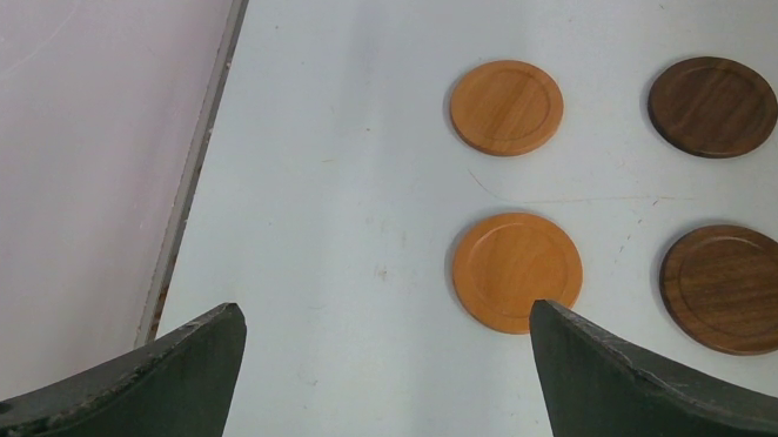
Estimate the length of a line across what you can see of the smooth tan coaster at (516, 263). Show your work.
Actual size ~ 9.0 cm
Edges: (461, 302), (569, 237)
Size in the image = sqrt((569 - 461)**2 + (302 - 237)**2) = 126 px
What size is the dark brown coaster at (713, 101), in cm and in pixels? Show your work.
Actual size ~ 9.1 cm
Edges: (649, 108), (777, 108)
Size in the image = 777 - 649 = 128 px
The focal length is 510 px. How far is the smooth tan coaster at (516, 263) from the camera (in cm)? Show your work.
Distance = focal length * actual size / size in the image = 510 * 9.0 / 126 = 36.4 cm
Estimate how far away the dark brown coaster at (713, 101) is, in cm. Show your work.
Distance = focal length * actual size / size in the image = 510 * 9.1 / 128 = 36.3 cm
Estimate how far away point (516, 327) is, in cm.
34.6
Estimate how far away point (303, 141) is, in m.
0.429
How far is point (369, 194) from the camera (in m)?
0.403
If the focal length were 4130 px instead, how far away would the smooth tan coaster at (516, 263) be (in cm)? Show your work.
Distance = focal length * actual size / size in the image = 4130 * 9.0 / 126 = 295.0 cm
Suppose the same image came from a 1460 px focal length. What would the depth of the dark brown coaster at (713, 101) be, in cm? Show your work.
Distance = focal length * actual size / size in the image = 1460 * 9.1 / 128 = 103.8 cm
